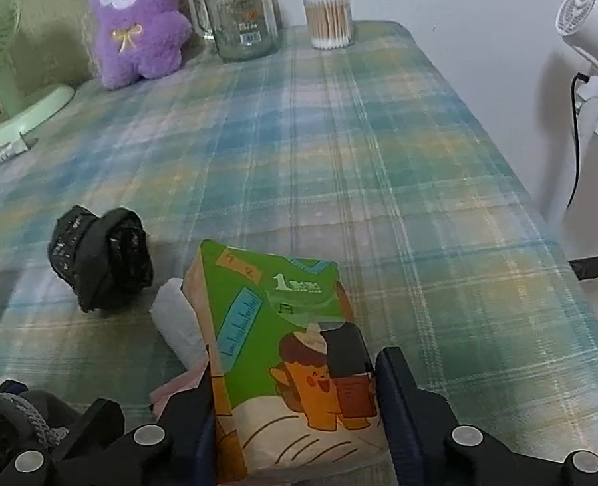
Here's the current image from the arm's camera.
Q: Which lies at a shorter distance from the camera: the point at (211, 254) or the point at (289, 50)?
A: point at (211, 254)
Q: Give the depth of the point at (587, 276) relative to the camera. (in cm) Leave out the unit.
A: 95.7
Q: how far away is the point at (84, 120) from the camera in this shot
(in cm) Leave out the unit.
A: 44.0
